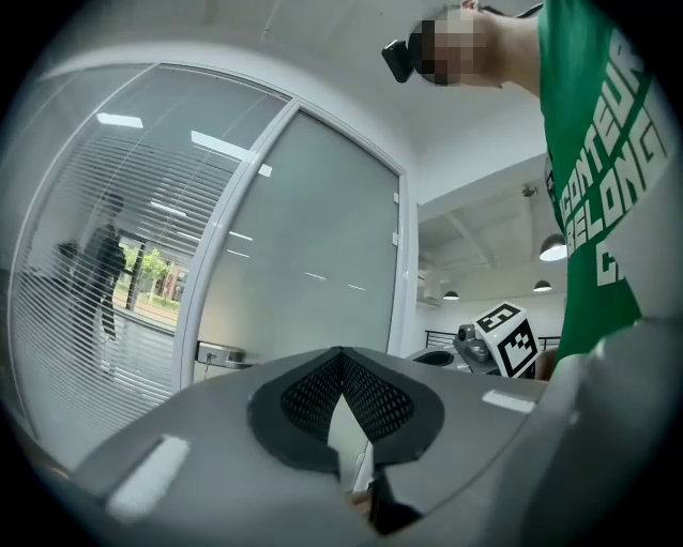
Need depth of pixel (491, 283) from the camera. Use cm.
451.4 centimetres
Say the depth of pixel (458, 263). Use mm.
4815 millimetres
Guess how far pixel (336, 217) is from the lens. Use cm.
78.4 centimetres
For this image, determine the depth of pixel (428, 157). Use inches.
48.1 inches
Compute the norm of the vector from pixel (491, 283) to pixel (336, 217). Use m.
6.554 metres
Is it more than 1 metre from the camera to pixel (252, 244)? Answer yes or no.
no
